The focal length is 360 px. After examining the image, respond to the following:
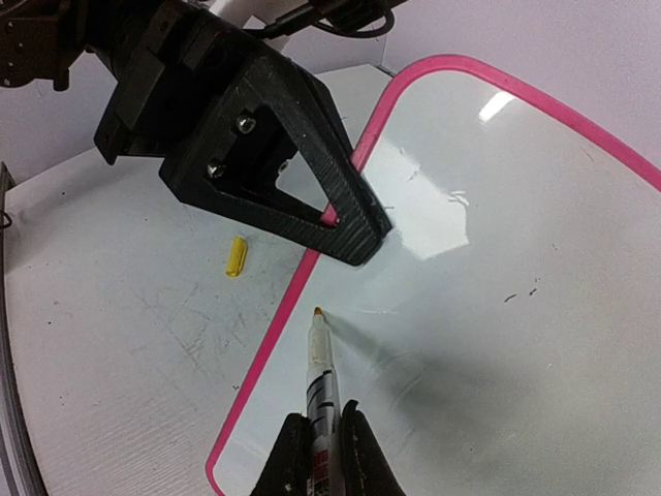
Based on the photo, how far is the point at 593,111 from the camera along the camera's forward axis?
0.377m

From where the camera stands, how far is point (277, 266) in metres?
0.353

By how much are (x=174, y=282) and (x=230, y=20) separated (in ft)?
0.881

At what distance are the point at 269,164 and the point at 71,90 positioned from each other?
0.466 metres

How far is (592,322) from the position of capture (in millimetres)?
95

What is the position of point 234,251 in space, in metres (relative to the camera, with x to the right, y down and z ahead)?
(-0.090, 0.002, 0.356)

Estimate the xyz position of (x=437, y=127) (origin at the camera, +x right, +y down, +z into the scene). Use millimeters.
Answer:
(39, -41, 112)

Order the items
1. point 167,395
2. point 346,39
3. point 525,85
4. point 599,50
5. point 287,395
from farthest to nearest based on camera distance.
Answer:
1. point 346,39
2. point 599,50
3. point 167,395
4. point 287,395
5. point 525,85

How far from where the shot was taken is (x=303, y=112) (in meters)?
0.114

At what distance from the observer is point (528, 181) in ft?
0.330

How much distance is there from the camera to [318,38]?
1.981 feet

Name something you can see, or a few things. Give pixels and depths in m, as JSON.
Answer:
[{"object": "marker", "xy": [321, 377], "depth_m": 0.104}, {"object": "whiteboard", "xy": [496, 311], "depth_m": 0.111}]

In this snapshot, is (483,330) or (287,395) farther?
(287,395)

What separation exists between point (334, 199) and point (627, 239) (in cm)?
10.3

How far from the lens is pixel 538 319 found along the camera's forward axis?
0.104 meters

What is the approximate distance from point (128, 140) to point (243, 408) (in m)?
0.143

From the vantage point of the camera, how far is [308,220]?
0.129 metres

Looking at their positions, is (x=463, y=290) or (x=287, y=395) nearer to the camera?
(x=463, y=290)
